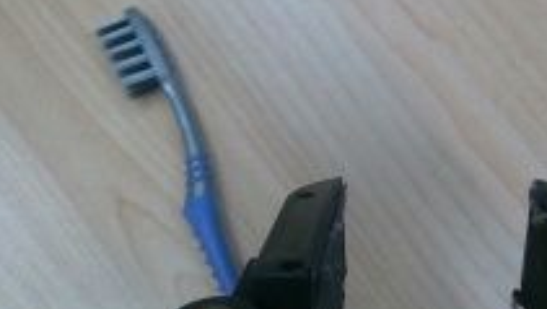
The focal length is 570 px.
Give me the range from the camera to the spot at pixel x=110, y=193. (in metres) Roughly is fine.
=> Approx. 0.20 metres
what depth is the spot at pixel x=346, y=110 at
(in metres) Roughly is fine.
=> Approx. 0.21 metres
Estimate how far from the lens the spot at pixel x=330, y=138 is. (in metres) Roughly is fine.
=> Approx. 0.20 metres
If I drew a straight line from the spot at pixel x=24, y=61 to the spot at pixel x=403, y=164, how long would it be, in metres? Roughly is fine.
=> Approx. 0.13 metres
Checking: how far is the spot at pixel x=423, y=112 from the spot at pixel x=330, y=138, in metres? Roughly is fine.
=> Approx. 0.04 metres
